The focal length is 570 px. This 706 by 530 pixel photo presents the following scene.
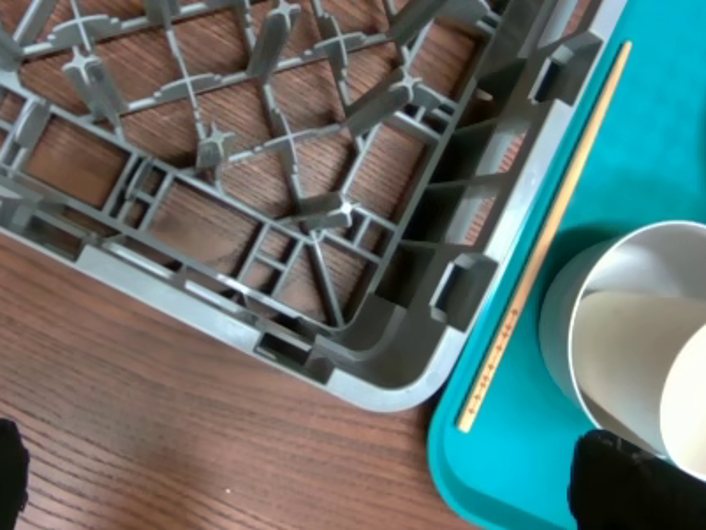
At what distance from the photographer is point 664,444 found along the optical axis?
255mm

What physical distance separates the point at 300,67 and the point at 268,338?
0.508 ft

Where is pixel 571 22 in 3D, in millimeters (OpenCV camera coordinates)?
(95, -107, 257)

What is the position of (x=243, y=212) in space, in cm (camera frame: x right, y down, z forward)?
(-5.4, -2.6, 27.8)

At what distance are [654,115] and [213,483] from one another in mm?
324

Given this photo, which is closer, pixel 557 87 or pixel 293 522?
pixel 557 87

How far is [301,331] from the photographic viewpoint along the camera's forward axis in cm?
28.5

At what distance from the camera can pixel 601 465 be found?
0.092m

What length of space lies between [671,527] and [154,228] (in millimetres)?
247

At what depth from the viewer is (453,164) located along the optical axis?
294 mm

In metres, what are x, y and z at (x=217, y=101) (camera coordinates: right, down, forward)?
(-0.069, -0.083, 0.282)

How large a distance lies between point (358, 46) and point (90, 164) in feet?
0.482

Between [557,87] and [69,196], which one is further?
[69,196]

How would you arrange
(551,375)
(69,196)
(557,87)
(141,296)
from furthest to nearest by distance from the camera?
(551,375), (69,196), (557,87), (141,296)

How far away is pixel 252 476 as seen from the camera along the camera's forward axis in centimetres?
30.0

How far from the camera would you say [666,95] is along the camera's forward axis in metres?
0.349

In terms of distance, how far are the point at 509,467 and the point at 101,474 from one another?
0.222 metres

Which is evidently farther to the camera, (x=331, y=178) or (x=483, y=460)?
(x=483, y=460)

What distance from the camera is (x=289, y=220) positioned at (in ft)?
0.933

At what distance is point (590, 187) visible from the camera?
0.339m

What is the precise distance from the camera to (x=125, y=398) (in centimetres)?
28.1

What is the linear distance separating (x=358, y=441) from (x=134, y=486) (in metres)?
0.119

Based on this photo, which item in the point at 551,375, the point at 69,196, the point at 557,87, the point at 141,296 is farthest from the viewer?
the point at 551,375
